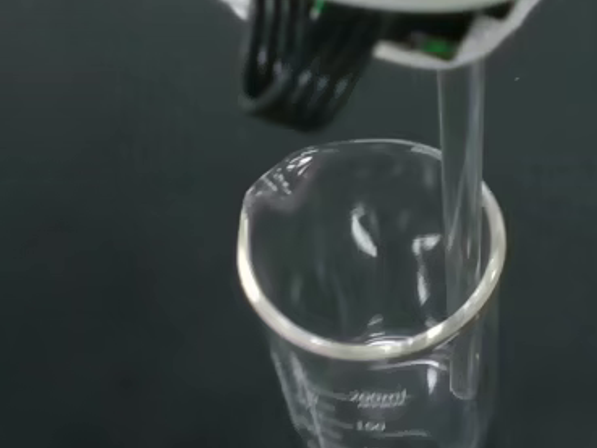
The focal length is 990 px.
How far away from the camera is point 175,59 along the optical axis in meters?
0.45

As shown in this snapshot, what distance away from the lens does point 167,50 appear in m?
0.45

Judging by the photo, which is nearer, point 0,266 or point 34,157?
point 0,266

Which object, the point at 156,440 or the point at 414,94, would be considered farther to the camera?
the point at 414,94

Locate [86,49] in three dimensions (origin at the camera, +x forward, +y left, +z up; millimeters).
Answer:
(460, 98, 81)

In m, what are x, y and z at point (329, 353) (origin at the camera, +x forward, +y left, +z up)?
(0.233, -0.007, -0.031)

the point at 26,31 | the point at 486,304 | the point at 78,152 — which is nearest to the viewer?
the point at 486,304

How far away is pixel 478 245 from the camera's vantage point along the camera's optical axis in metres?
0.26

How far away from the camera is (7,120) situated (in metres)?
0.44

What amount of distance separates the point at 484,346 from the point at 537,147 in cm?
14.4

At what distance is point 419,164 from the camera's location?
10.37 inches

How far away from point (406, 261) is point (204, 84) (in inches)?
6.94

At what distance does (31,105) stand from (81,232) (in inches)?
3.17

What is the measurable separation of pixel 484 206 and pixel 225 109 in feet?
0.64

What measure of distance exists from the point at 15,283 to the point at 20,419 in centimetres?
6.0

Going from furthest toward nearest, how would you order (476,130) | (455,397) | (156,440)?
(476,130)
(156,440)
(455,397)

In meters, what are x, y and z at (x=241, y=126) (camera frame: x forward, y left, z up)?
(0.415, 0.024, 0.041)

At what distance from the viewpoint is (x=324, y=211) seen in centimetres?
28.0

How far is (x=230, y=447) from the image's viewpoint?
327 millimetres

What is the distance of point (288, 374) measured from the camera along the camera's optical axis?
10.46 inches

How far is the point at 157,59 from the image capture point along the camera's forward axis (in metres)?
0.45

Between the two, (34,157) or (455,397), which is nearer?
(455,397)

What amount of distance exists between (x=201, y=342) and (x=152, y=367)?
19mm
